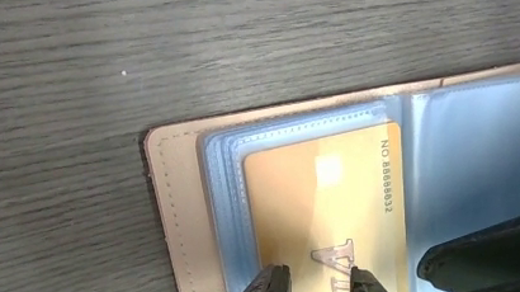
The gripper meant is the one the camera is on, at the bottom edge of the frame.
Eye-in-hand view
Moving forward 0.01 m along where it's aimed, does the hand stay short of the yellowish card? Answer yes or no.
yes
